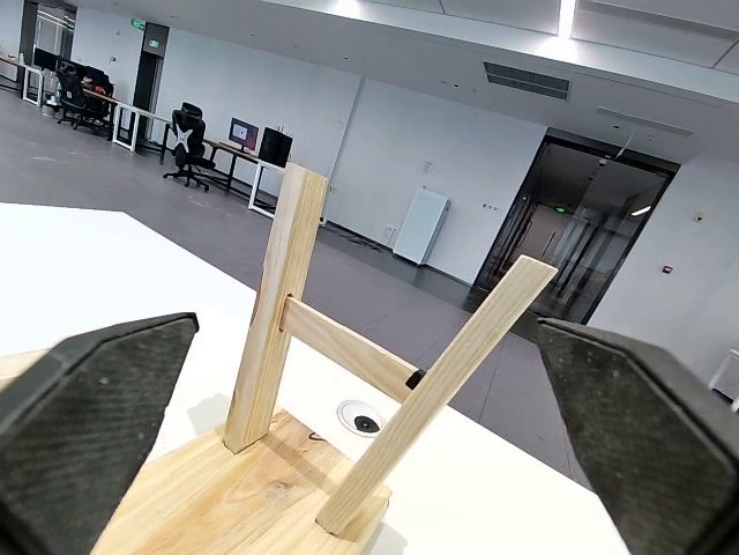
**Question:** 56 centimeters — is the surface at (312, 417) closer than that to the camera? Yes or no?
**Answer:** Yes.

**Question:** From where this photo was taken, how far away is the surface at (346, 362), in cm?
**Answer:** Depth: 24 centimeters.

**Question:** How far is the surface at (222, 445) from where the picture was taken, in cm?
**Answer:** Its depth is about 26 centimeters.

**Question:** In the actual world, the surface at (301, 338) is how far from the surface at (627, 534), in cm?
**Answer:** My estimate is 21 centimeters.

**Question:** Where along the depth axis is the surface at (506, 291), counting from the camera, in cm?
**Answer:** About 19 centimeters from the camera.

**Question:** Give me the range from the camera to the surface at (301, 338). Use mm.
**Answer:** The depth is 250 millimeters.

